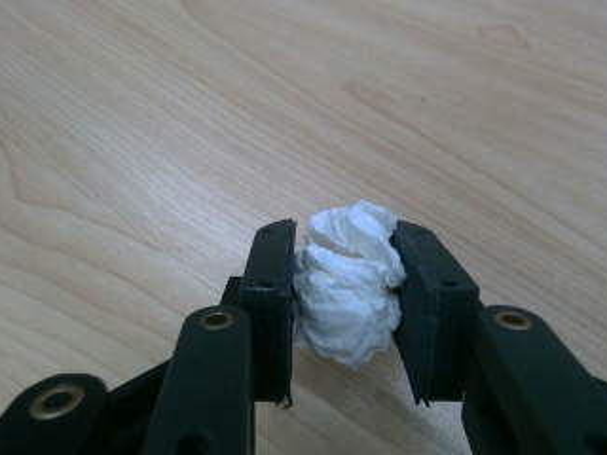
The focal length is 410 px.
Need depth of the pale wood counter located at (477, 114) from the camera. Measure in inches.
around 6.0 inches
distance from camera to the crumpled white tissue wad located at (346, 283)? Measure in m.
around 0.085 metres
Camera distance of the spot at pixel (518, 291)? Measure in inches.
around 4.9 inches
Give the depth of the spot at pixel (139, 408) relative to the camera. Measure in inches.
around 2.5 inches
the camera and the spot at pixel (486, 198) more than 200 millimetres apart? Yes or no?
no
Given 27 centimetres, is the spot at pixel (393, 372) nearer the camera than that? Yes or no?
yes
